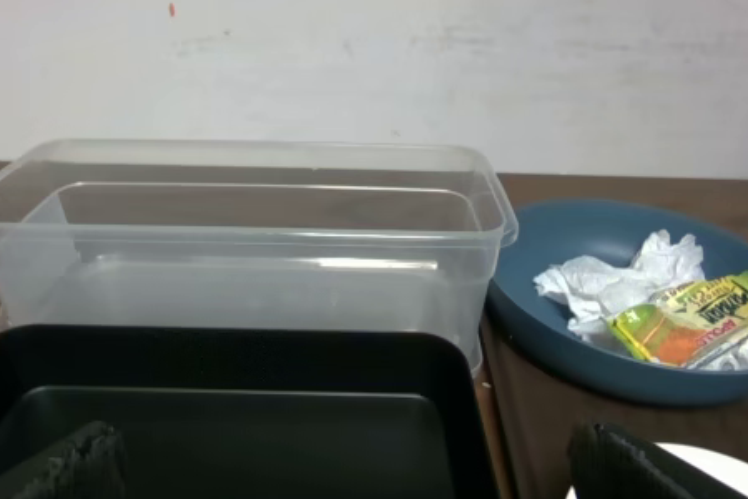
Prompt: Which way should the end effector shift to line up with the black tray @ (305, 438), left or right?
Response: left

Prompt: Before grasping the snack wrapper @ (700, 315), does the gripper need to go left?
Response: no

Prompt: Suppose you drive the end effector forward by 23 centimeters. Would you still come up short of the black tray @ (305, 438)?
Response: no

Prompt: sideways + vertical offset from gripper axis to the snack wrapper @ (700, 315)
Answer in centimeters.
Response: right by 22.2 centimeters / down by 10.7 centimeters

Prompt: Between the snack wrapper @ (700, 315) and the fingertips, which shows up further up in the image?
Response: the snack wrapper @ (700, 315)

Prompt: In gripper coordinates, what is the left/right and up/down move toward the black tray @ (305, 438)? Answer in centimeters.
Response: left by 2.1 centimeters / down by 14.7 centimeters

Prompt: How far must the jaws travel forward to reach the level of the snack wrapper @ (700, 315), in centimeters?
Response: about 21.4 centimeters

